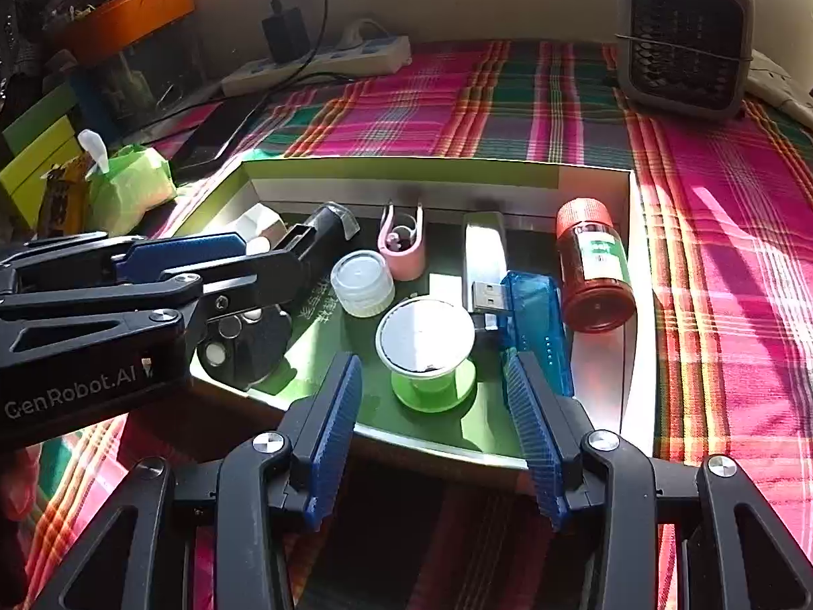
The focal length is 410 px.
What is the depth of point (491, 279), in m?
0.178
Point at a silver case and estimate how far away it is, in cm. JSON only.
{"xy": [483, 256], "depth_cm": 18.9}
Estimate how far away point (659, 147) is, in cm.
25.5
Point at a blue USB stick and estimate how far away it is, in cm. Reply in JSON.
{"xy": [530, 318], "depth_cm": 14.9}
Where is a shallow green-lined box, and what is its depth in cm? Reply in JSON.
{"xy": [434, 175], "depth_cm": 21.9}
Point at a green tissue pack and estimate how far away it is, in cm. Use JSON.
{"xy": [128, 187], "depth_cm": 26.3}
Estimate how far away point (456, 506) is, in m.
0.125
